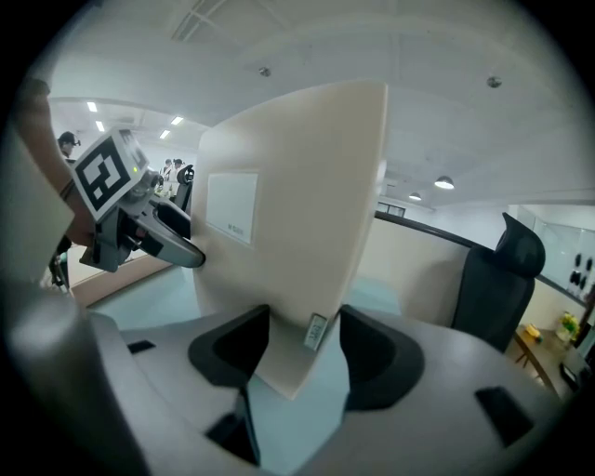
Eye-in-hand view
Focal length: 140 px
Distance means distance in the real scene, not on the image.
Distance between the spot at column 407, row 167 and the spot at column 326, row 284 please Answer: Around 580.2 centimetres, point to point.
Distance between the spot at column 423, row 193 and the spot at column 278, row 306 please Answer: Around 689.9 centimetres, point to point.
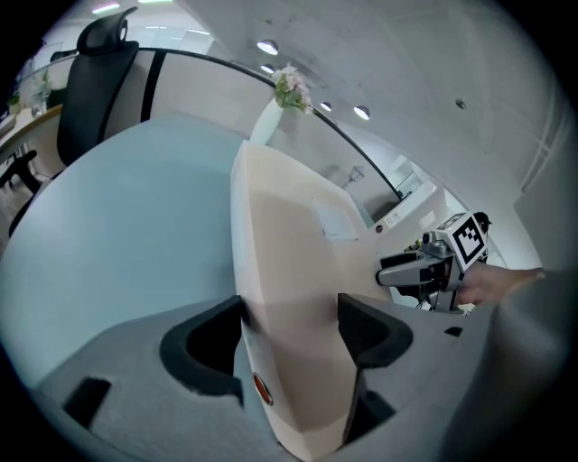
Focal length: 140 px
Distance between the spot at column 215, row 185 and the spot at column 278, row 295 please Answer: Around 25.5 centimetres, point to point.
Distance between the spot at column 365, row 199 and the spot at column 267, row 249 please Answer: Around 104.9 centimetres, point to point.
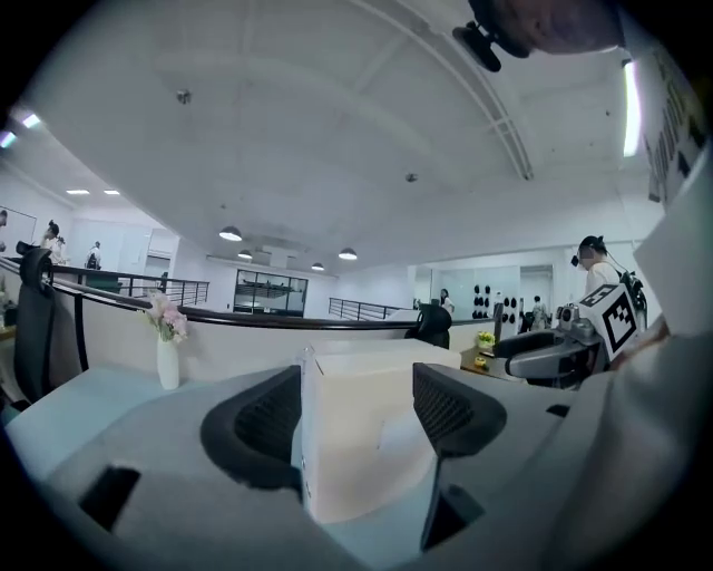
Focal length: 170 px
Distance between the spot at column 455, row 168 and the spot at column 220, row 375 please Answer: Around 382.2 centimetres, point to point.
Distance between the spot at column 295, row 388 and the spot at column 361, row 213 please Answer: Around 448.4 centimetres, point to point.
